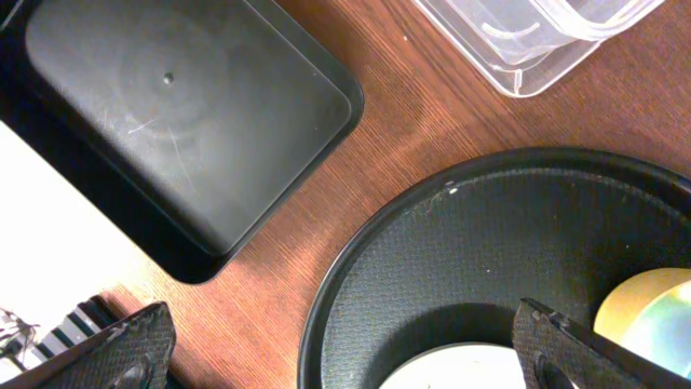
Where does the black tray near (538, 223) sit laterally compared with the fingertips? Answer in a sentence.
The lateral offset of the black tray near (538, 223) from the gripper fingertips is 14.5 cm right.

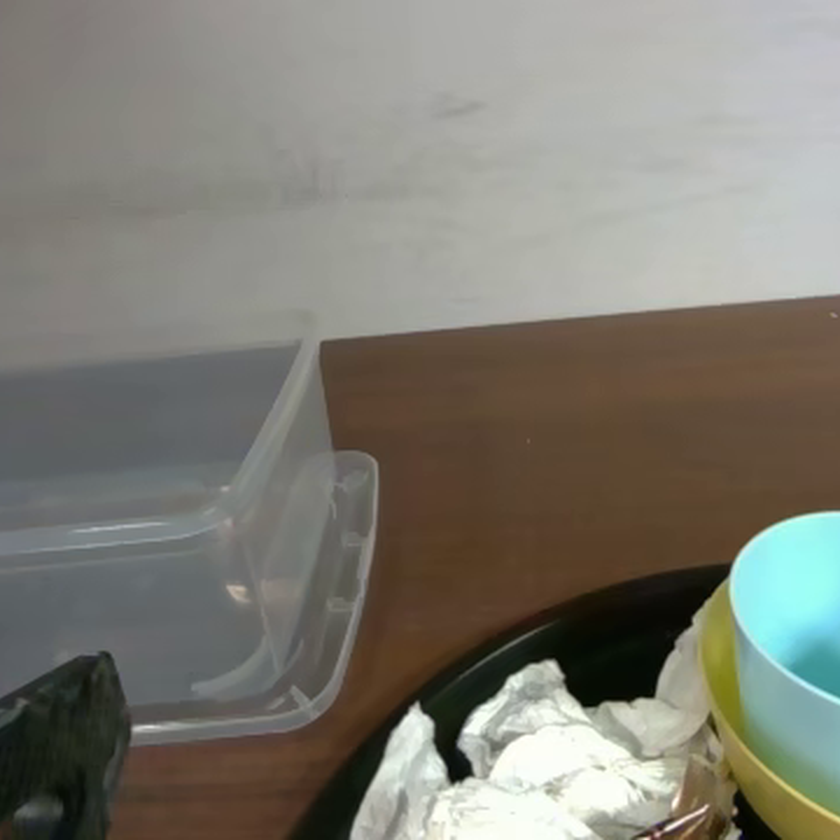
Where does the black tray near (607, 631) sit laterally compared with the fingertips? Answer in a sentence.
The lateral offset of the black tray near (607, 631) from the gripper fingertips is 4.5 cm right.

